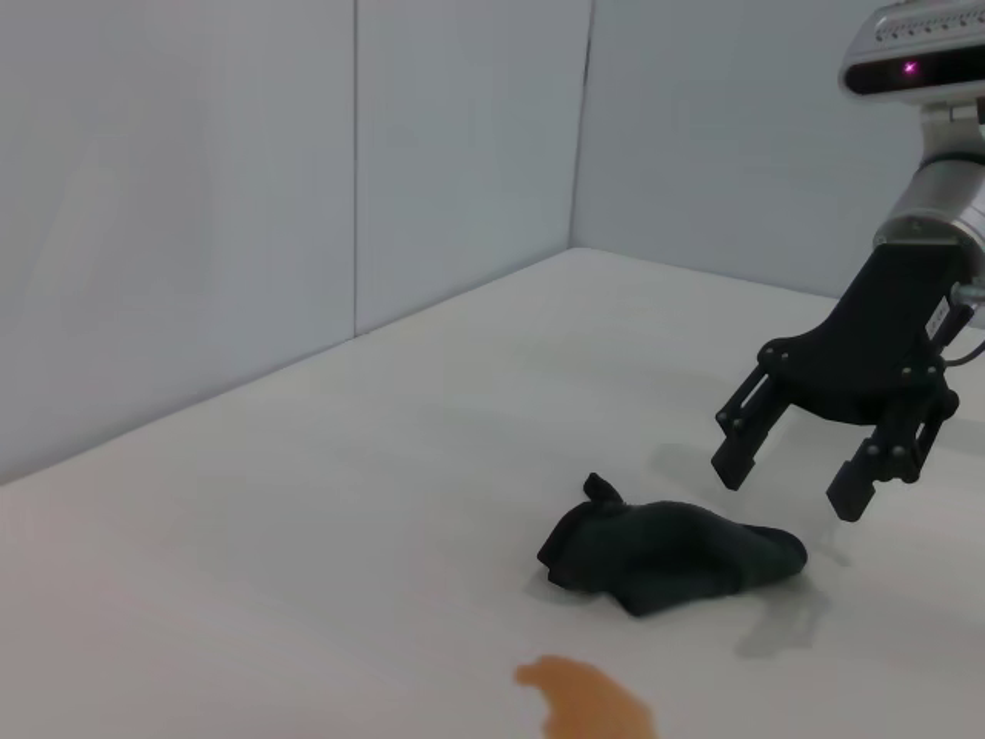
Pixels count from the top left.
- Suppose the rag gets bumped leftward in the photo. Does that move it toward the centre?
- yes
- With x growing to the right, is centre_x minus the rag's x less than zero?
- yes
